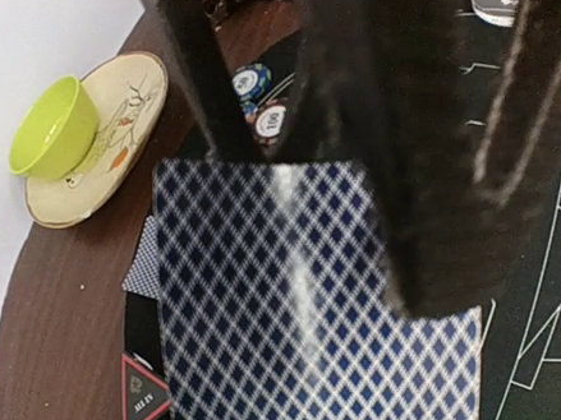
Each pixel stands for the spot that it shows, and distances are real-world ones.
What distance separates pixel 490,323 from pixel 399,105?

Approx. 201mm.

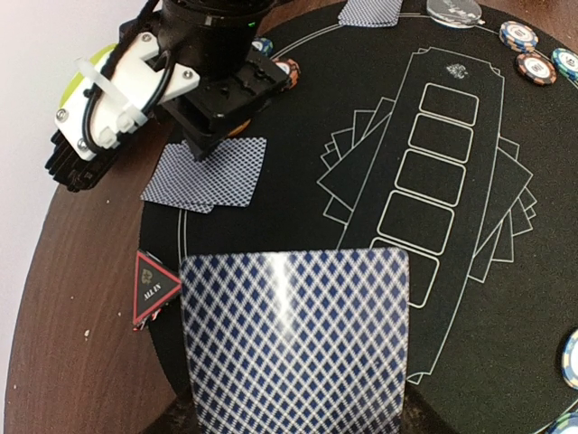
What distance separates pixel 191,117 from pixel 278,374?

Approx. 150mm.

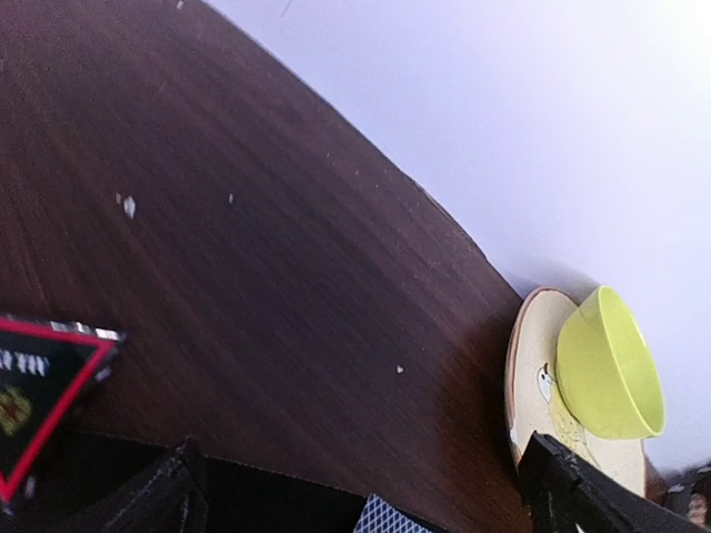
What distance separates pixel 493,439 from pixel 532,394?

Approx. 40mm.

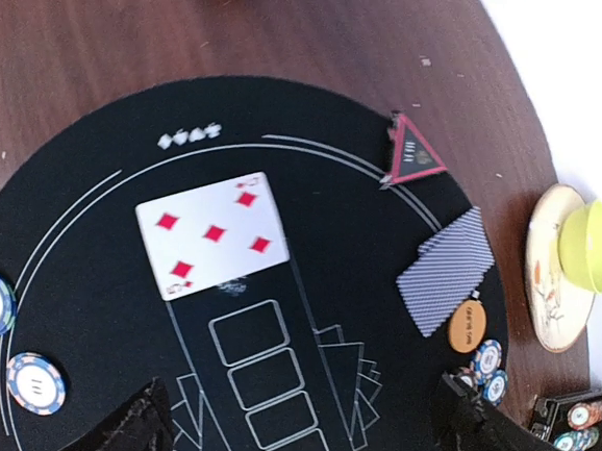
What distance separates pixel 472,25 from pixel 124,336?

Approx. 463mm.

